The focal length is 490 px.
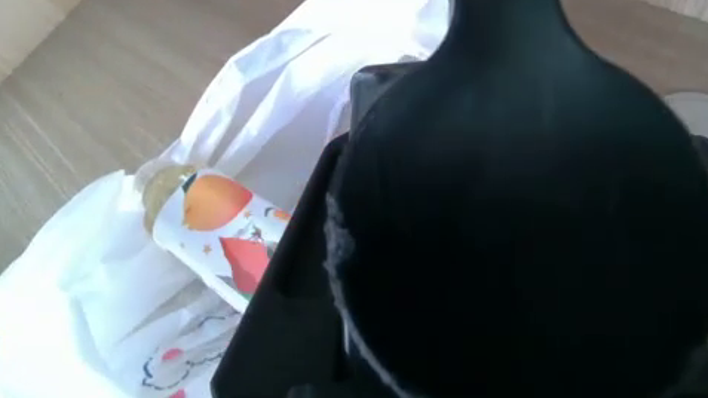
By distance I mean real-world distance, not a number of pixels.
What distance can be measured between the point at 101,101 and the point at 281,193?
0.246 m

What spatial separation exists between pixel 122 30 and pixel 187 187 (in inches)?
11.68

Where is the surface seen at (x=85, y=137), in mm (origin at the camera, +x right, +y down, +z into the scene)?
(-248, -58, 464)

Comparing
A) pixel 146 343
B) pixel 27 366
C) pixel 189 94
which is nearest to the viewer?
pixel 27 366

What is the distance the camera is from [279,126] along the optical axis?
13.47 inches

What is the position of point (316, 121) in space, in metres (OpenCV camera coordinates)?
(-0.026, -0.056, 0.346)

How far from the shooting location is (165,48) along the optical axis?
0.478 meters

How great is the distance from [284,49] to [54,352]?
0.674 ft

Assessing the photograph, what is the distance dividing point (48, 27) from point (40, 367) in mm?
432

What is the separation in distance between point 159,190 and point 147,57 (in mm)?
224

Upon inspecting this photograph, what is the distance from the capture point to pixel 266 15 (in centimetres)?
44.9

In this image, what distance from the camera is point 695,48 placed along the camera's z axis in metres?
0.294

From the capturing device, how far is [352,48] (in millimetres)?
298

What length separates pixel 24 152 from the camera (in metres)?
0.487

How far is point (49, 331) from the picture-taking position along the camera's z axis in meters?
0.262

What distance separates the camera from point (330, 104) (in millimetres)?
344

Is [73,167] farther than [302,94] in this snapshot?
Yes

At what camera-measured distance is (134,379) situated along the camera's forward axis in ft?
1.044

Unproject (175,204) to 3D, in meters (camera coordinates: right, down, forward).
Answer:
(-0.108, 0.003, 0.306)

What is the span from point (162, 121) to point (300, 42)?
0.196 m

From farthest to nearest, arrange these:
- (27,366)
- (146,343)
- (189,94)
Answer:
(189,94) > (146,343) > (27,366)

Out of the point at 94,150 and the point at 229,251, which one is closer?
the point at 229,251

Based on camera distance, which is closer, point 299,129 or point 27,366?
point 27,366
